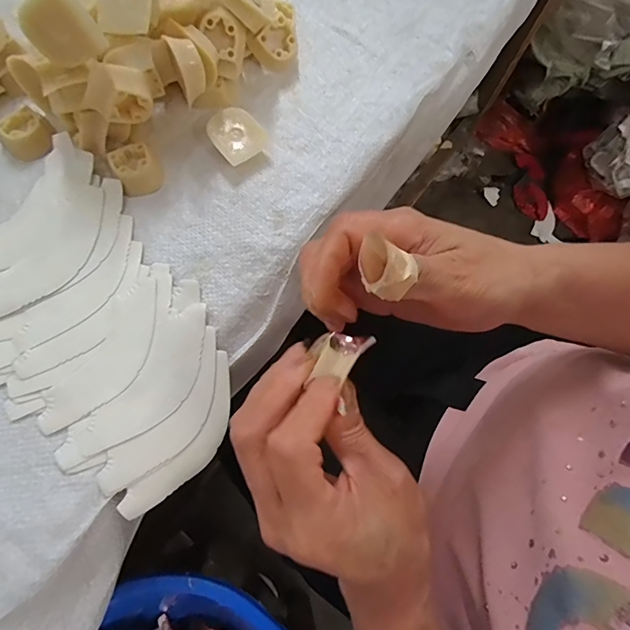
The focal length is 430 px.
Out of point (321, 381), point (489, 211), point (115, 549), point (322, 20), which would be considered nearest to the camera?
point (321, 381)

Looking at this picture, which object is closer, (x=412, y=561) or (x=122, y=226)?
(x=412, y=561)

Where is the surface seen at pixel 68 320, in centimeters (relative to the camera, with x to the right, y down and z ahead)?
(-17.2, 0.4, 29.7)

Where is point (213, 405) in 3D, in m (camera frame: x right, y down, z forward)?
(-0.070, 0.062, 0.292)

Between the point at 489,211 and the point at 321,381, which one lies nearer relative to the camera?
the point at 321,381

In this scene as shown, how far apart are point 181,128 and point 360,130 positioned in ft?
0.496

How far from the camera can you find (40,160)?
34.1cm

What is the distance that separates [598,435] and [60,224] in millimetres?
376

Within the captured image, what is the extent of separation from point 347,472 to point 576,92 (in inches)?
51.38

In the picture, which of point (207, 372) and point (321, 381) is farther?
point (207, 372)

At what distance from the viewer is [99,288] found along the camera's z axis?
0.304 meters

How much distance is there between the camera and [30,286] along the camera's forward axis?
0.997 ft

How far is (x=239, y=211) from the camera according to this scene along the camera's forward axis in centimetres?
33.6

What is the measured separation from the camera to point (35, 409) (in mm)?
279

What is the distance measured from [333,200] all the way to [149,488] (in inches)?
9.73

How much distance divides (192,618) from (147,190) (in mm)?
390

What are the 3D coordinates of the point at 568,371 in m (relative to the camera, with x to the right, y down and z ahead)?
(0.162, 0.036, 0.273)

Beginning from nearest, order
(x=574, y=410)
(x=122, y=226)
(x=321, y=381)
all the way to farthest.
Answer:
(x=321, y=381) < (x=574, y=410) < (x=122, y=226)

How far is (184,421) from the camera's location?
286mm

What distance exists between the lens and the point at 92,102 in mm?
298

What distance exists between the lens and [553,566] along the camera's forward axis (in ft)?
0.643

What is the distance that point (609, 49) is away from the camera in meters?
0.946

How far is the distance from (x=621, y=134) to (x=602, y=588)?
1.146m
